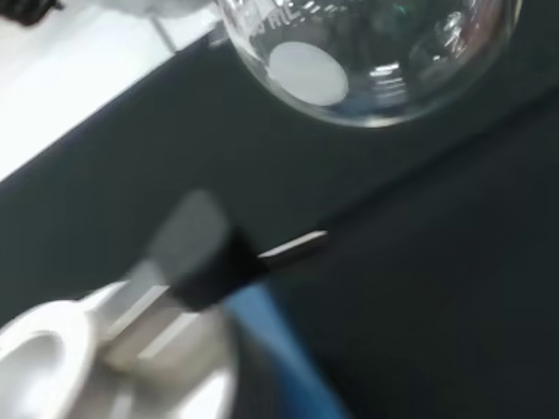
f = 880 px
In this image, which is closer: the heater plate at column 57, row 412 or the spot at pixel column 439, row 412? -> The heater plate at column 57, row 412 sits closer.
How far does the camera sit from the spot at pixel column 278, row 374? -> Estimated at 31.6 cm.
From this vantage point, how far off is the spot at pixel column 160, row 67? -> It's about 75.4 cm away.
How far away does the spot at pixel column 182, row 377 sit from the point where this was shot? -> That's 28.5 cm.
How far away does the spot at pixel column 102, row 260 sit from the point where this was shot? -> Estimated at 57.9 cm.
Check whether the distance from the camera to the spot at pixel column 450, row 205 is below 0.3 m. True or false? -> false
